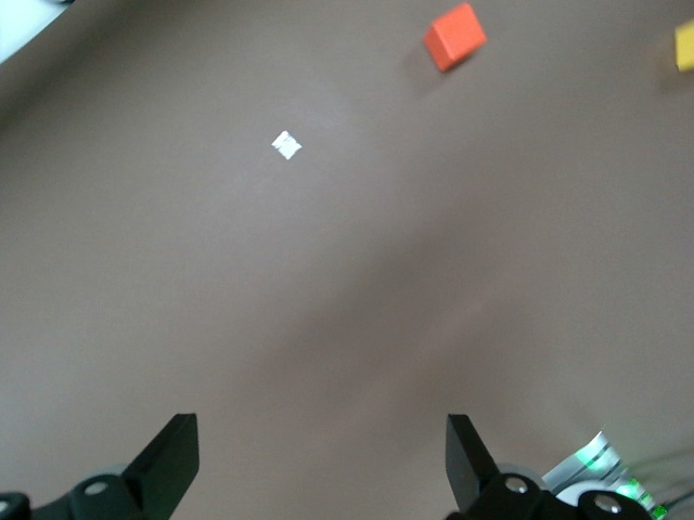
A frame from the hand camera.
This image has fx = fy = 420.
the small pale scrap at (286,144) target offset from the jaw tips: left 7.3cm, up 18.4cm, forward 40.0cm
